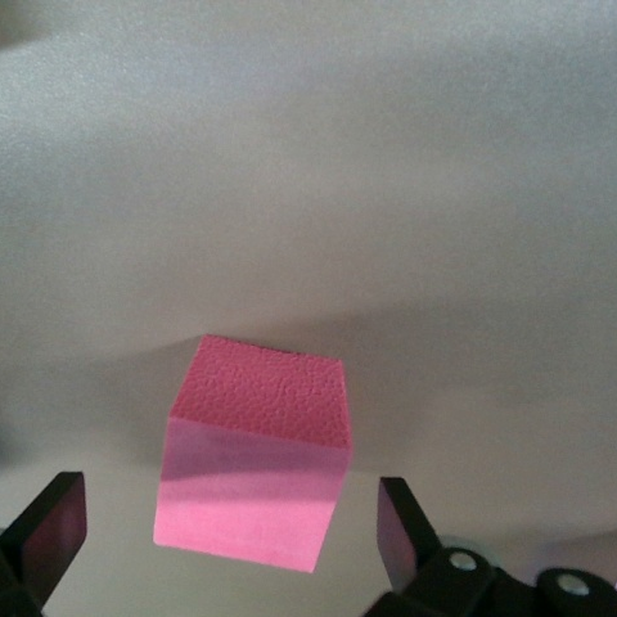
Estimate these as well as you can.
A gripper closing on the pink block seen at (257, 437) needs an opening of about 6.0 cm.
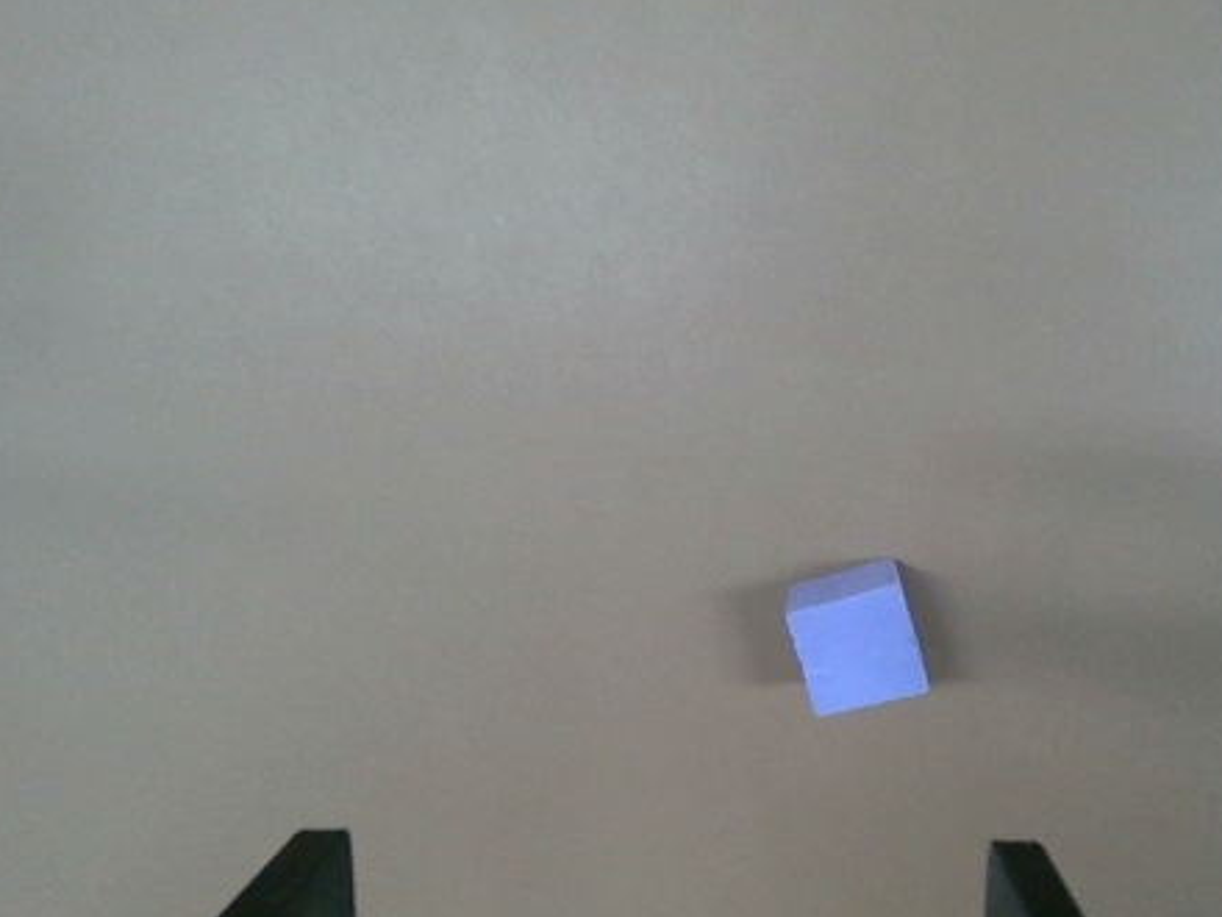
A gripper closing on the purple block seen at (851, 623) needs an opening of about 5.9 cm.
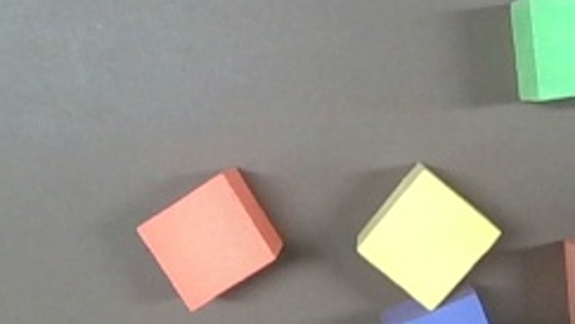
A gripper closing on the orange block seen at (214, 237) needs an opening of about 6.7 cm.
